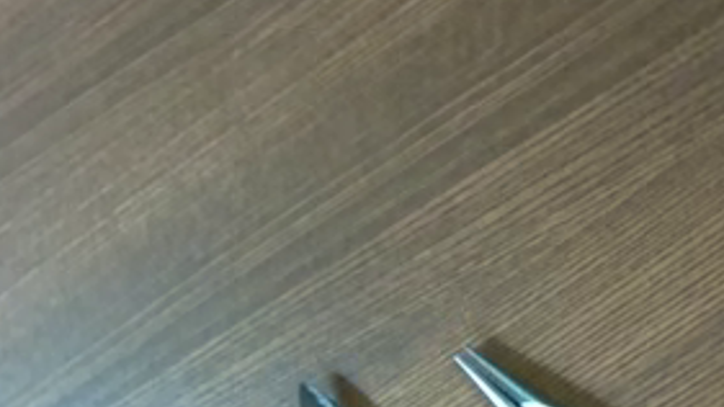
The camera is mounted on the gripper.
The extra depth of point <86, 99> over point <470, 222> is 81 millimeters.
